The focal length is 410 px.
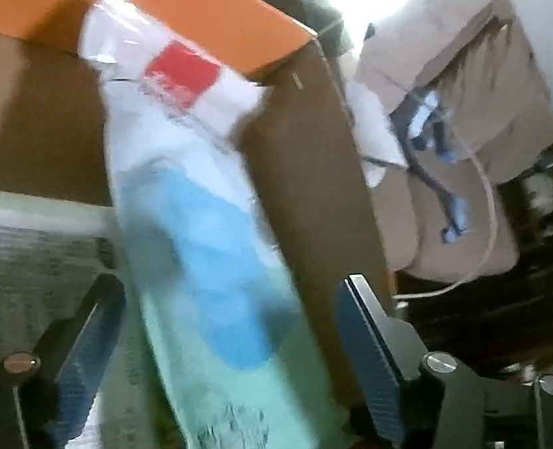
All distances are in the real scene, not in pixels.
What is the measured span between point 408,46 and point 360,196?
2.834ft

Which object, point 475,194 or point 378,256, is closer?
point 378,256

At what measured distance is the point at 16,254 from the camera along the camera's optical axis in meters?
0.10

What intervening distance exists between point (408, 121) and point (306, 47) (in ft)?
2.86

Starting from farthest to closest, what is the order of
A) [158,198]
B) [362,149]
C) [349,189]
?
1. [362,149]
2. [349,189]
3. [158,198]

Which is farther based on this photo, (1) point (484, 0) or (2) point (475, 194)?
(2) point (475, 194)

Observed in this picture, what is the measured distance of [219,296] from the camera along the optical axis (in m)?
0.17

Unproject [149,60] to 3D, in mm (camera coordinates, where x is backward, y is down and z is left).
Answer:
(-231, -102, 78)

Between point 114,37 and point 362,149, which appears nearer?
point 114,37

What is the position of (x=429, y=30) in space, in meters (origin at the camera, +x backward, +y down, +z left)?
(-0.938, -0.492, -0.417)

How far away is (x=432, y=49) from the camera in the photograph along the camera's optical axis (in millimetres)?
999

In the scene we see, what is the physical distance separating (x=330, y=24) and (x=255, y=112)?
0.29m

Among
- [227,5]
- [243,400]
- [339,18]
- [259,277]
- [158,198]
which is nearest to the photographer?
[243,400]

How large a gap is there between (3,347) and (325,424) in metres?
0.14

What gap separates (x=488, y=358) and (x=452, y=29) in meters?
1.61

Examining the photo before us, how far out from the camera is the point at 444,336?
5.972 feet

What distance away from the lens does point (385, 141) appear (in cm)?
77.6

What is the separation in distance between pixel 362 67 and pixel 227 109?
74.2cm

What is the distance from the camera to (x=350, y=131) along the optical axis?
0.26 m

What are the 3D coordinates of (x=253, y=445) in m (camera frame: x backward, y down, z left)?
(-0.133, 0.081, 0.006)

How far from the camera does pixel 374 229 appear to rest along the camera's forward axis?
0.812 ft

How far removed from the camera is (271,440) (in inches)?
5.63

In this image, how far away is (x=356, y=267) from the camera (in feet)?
0.82
